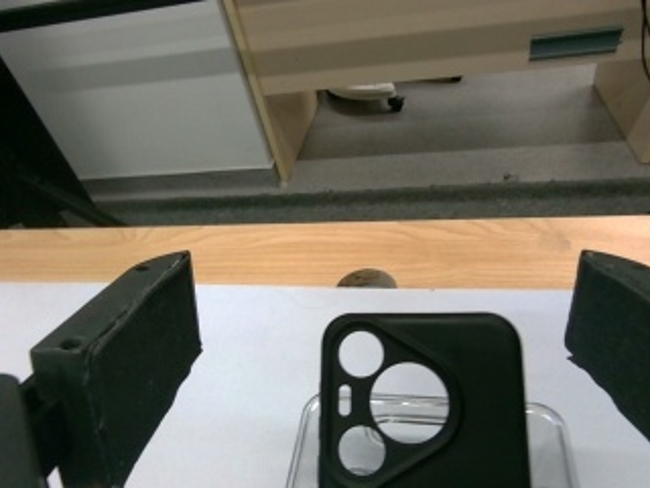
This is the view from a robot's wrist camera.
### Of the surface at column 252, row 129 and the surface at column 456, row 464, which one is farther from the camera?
surface at column 252, row 129

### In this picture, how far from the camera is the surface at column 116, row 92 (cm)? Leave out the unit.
146

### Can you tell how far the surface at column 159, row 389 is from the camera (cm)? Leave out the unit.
8

